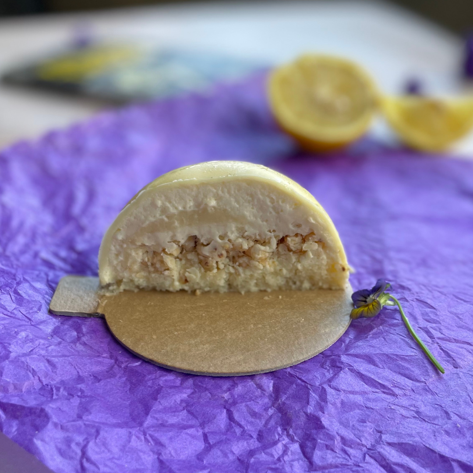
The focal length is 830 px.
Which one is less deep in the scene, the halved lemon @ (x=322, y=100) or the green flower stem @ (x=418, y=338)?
green flower stem
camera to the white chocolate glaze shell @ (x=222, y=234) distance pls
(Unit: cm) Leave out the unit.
26.9
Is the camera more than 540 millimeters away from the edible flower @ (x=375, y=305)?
No
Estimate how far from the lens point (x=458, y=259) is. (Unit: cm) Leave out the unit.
30.6
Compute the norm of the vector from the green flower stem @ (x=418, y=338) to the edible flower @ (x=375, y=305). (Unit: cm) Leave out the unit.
1.7
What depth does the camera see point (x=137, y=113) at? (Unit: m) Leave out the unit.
0.413
